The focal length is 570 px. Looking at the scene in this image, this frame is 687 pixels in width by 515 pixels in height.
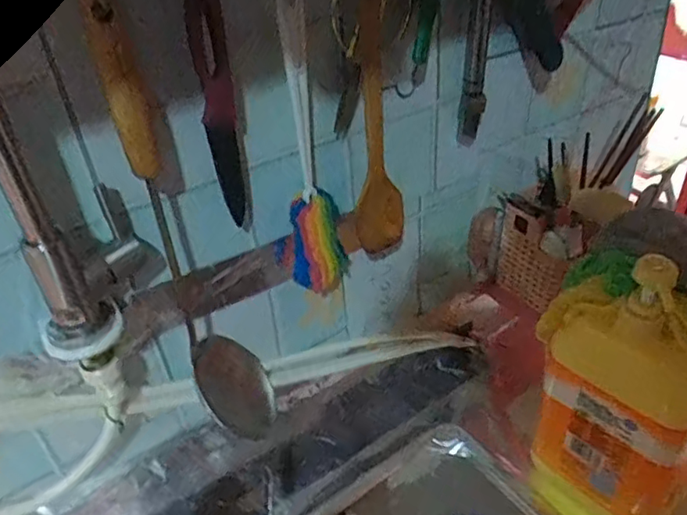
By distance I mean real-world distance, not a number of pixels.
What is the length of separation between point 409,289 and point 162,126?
0.35 metres

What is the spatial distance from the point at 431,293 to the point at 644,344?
0.27m

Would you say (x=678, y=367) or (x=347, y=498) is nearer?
(x=678, y=367)

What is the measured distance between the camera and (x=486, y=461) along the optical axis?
62.7 cm

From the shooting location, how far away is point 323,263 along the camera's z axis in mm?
499

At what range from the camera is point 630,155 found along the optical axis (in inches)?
26.93

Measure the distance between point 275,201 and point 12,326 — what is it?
0.666ft

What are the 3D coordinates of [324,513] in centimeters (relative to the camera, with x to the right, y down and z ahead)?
(-1.8, 25.5, 58.5)

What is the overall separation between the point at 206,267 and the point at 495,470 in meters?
0.38

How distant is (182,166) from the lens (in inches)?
16.35

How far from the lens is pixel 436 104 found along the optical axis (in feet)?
1.77

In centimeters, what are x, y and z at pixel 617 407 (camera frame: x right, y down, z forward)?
(22.7, 12.4, 46.6)

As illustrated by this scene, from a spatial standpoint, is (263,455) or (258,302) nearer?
(258,302)

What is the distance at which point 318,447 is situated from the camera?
64.0 centimetres

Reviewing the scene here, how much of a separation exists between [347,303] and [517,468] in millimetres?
261

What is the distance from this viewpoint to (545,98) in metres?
0.66

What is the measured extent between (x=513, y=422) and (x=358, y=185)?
0.37 meters

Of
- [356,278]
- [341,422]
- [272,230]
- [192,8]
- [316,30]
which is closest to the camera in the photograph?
[192,8]

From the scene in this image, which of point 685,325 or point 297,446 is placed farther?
point 297,446

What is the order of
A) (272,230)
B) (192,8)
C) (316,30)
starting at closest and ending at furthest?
(192,8) < (316,30) < (272,230)

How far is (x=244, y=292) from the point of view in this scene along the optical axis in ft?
1.70

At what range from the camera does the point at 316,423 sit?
0.64 m

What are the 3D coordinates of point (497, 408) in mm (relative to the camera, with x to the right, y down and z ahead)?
(188, 184, 696)
